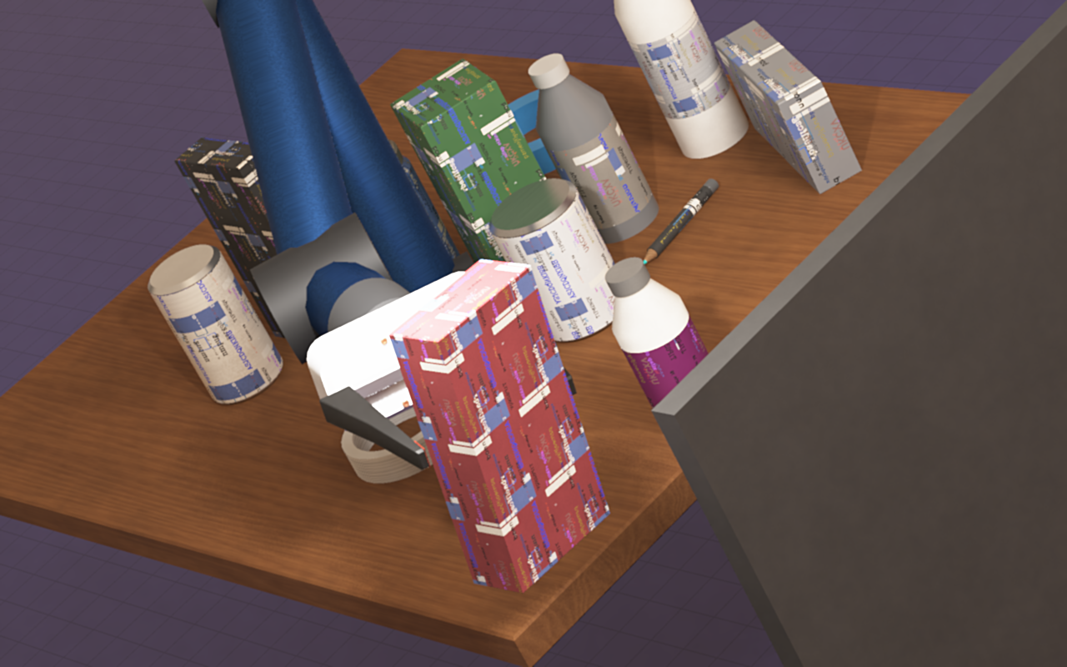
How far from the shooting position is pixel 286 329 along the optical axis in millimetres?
2218

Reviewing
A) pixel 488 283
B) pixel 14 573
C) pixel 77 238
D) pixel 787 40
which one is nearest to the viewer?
pixel 488 283

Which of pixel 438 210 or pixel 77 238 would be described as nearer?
pixel 438 210

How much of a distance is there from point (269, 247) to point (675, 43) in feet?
1.21

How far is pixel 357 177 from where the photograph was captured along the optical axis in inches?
94.06

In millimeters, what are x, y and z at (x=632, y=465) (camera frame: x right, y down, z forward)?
(71, 96, 2505)

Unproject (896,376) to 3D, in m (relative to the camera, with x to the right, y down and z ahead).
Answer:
(0.223, 0.026, 2.125)

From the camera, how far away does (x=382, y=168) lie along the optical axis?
7.856 ft

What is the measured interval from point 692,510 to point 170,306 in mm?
954

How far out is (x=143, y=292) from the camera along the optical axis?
122.23 inches

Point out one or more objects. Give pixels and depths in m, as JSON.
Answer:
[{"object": "bottle", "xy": [653, 329], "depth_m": 2.458}, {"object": "can", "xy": [215, 324], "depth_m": 2.807}]

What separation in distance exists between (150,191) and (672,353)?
2515mm

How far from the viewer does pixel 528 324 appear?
1997 millimetres

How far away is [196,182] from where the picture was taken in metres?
2.83

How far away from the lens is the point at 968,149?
7.031 ft

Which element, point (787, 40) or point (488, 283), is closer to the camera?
point (488, 283)

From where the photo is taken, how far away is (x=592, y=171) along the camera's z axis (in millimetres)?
2759

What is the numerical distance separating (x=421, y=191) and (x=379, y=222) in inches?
14.31
